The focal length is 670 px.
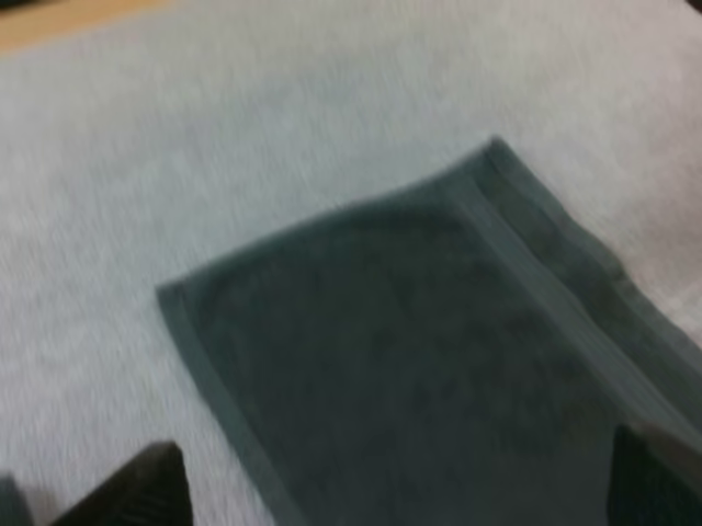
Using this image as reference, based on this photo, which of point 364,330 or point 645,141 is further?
point 645,141

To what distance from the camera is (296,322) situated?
40.4cm

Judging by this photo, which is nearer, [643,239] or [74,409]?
[74,409]

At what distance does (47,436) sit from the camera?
1.165 feet

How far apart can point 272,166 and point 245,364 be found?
0.468 ft

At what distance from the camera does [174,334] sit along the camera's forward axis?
0.390 m

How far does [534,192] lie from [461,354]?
5.62 inches

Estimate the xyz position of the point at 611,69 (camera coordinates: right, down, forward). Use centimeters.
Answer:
(20.1, -16.8, 55.1)

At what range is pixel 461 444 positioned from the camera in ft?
1.262

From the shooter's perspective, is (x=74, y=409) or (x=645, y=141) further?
(x=645, y=141)

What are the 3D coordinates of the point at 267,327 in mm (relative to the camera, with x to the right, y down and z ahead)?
(-59, 31, 400)

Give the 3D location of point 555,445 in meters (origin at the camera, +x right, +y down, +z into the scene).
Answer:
(0.111, 0.100, 0.392)

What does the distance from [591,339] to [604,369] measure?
0.069 ft

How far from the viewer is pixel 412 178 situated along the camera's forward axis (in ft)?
1.538

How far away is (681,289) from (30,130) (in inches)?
17.57

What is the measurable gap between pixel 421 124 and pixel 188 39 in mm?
181

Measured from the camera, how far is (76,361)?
375 mm

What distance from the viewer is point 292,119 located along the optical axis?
474 millimetres

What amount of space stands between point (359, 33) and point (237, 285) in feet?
0.778

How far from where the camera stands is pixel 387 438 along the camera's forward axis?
1.249 feet

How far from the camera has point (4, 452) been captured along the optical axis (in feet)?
1.142
